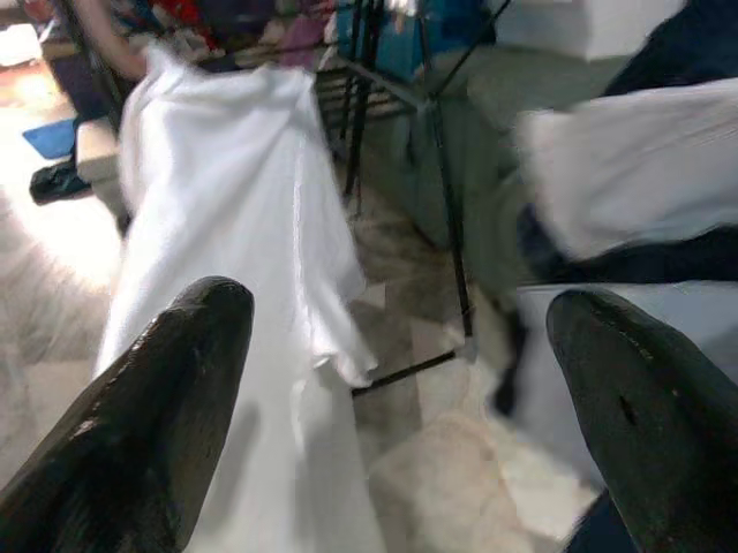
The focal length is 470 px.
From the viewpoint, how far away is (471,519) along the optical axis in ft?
2.550

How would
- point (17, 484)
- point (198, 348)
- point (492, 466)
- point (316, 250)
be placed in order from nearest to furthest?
point (17, 484) → point (198, 348) → point (316, 250) → point (492, 466)

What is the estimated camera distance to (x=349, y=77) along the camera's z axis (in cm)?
105.8

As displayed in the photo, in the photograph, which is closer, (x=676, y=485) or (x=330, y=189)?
(x=676, y=485)

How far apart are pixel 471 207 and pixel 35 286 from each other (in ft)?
3.718

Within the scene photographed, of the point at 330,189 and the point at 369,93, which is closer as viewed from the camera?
the point at 330,189

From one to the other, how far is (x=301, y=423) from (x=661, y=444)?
308mm

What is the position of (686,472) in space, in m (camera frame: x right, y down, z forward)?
(0.042, 0.026, 0.062)

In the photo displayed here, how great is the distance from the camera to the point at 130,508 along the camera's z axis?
0.183 feet

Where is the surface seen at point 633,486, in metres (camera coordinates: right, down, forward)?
(0.041, 0.033, 0.073)

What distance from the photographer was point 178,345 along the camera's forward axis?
0.069 meters

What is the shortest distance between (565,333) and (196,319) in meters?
0.071

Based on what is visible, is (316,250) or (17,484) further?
(316,250)

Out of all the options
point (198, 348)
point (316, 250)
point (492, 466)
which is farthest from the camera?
point (492, 466)

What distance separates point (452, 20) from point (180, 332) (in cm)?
105.1

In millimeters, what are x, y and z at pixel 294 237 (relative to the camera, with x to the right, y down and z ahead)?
(-62, -30, 360)

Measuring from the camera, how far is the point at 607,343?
8.0 centimetres

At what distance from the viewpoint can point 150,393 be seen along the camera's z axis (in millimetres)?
60

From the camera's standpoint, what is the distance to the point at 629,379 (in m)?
0.073

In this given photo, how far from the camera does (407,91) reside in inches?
34.02

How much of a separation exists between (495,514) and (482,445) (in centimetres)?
11.7

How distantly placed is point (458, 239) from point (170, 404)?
86.8 cm

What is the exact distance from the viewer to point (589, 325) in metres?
0.086
